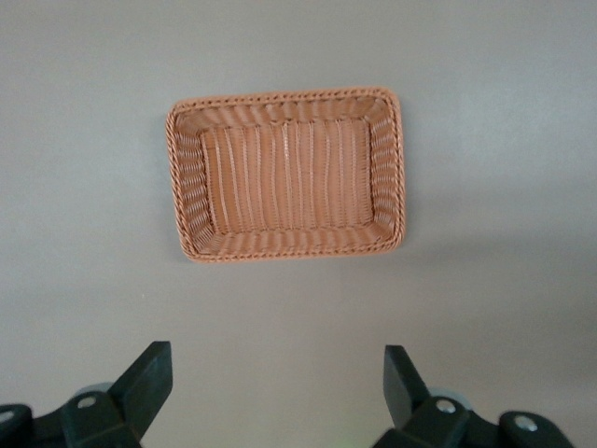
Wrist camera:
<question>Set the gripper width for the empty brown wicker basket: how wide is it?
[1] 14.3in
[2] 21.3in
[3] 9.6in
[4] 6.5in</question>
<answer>[3] 9.6in</answer>
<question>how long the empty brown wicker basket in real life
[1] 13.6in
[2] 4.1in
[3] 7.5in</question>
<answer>[1] 13.6in</answer>
